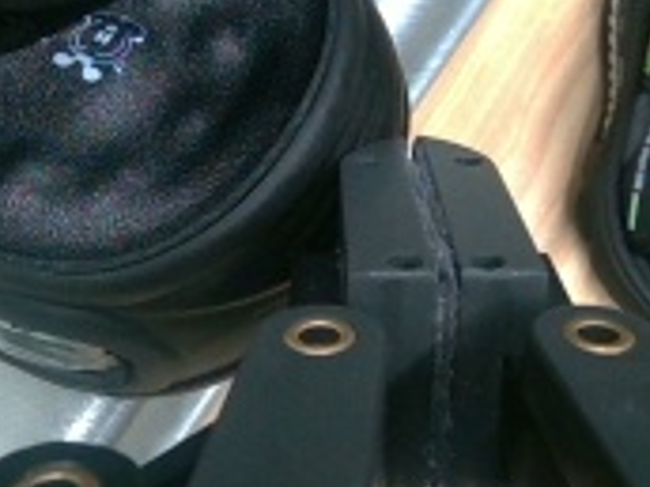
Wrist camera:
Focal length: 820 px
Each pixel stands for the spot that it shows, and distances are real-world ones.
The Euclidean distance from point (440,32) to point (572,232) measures 4.0 inches.
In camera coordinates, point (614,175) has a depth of 12.4 inches.
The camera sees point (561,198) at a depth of 13.3 inches.
